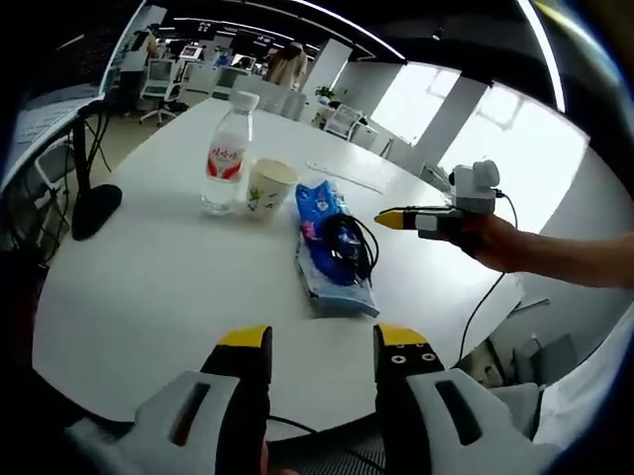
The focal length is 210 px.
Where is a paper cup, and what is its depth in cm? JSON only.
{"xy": [273, 178], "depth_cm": 28.9}
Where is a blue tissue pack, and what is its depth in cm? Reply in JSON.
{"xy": [338, 299], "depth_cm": 23.7}
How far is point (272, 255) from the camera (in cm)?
27.7
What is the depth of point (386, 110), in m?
3.750
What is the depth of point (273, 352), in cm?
18.2
